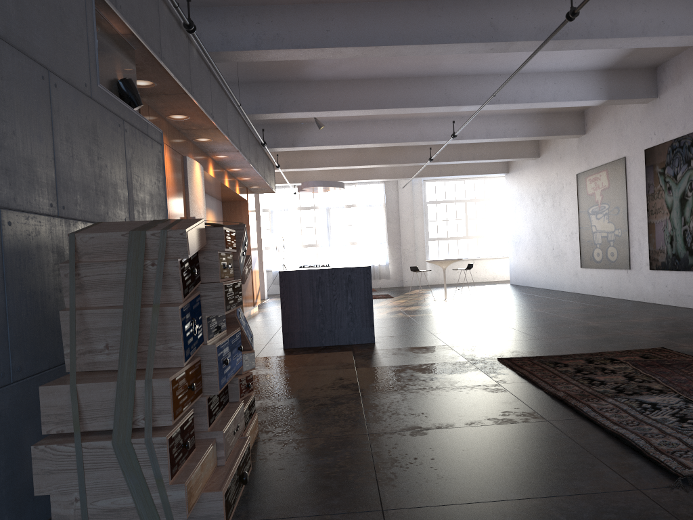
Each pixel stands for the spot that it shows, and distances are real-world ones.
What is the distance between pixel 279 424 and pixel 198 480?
1626mm

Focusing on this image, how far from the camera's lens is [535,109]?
12.5 metres

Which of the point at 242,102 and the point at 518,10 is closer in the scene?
the point at 518,10

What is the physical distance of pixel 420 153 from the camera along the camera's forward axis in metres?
15.6

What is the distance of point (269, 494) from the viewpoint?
274 cm

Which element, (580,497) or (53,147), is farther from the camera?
(53,147)

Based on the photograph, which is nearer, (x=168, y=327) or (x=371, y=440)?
(x=168, y=327)

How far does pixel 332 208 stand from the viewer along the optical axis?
21.1m

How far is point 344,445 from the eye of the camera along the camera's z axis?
3.41m

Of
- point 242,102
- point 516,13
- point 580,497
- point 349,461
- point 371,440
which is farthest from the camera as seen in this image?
point 242,102

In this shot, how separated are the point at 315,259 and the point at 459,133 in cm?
962

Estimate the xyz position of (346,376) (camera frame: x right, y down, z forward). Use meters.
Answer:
(-0.23, 0.93, 5.40)

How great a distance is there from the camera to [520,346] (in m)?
6.58

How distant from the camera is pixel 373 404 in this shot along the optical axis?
170 inches

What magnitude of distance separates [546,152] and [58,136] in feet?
45.8

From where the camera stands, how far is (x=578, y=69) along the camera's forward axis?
9.84m

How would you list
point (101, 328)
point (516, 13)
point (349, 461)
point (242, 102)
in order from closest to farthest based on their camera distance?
point (101, 328), point (349, 461), point (516, 13), point (242, 102)

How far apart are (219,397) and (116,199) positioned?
1490 mm

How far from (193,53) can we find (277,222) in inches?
592

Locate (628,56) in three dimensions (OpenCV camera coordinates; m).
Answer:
(3.98, -3.37, 9.32)

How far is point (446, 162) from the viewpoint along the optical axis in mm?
15694

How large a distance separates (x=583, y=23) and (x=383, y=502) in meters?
6.35

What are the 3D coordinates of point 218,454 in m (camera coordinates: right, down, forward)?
(-0.68, 0.81, 2.67)
